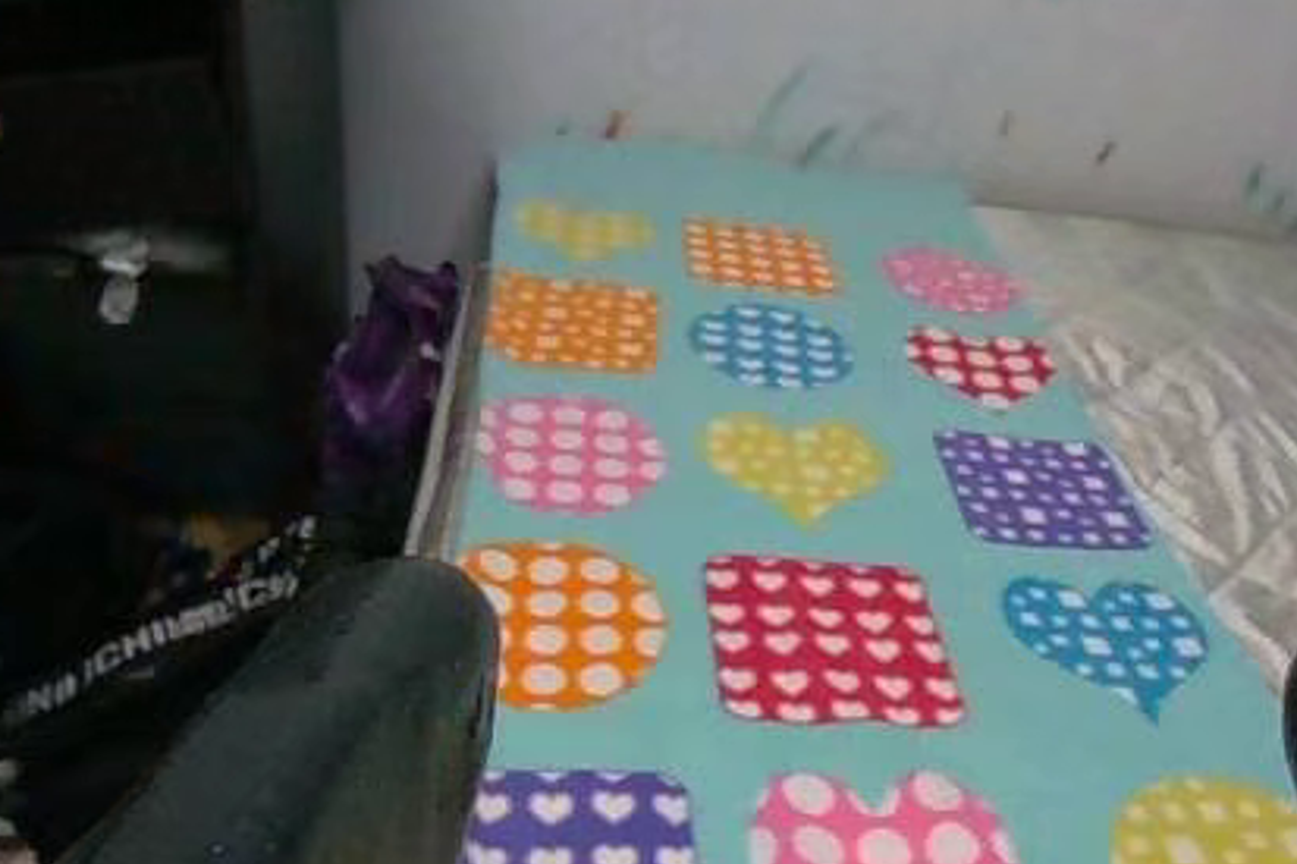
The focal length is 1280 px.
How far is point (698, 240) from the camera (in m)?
1.103
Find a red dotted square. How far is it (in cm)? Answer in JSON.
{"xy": [824, 642], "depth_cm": 70.7}
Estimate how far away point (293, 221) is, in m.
1.013
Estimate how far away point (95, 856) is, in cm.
6.2
